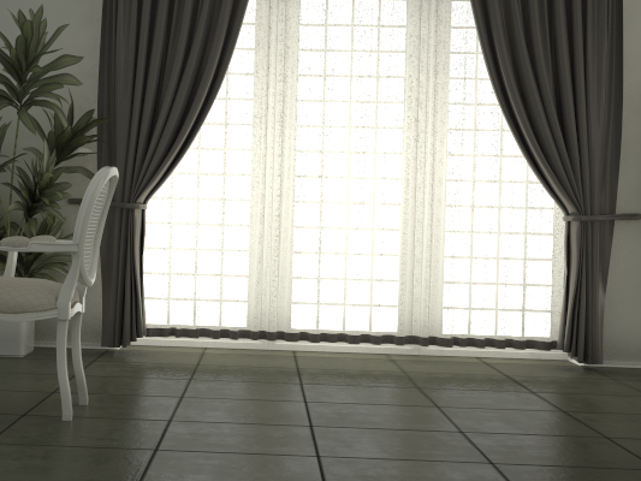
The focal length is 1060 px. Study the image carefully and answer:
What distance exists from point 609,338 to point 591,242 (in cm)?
70

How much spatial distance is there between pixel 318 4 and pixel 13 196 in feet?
7.65

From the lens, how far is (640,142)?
6.97 m

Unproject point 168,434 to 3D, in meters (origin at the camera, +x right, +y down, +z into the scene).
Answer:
(-0.59, 0.76, 4.10)

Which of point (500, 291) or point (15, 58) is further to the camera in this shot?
point (500, 291)

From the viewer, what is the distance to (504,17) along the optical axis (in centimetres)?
673

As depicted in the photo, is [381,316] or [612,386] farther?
[381,316]

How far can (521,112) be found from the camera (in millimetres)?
6626

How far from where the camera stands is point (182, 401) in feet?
16.1

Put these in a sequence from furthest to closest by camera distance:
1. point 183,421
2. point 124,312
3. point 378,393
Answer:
point 124,312, point 378,393, point 183,421

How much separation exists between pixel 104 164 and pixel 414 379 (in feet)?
7.70

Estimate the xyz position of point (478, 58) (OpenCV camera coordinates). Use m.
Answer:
(0.99, -1.15, 6.85)

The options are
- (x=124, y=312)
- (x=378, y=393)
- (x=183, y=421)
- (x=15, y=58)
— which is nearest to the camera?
(x=183, y=421)

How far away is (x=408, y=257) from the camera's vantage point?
685 cm

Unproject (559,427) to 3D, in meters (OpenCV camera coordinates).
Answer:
(1.01, 0.80, 4.67)

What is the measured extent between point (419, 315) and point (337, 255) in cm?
65

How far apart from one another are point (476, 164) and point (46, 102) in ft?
8.88

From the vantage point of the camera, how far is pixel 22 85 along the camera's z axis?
19.8 feet

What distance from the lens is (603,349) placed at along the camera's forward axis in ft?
22.9

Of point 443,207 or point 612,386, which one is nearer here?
point 612,386

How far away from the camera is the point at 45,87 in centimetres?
596

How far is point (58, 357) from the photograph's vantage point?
4.30 meters

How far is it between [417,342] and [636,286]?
142 centimetres
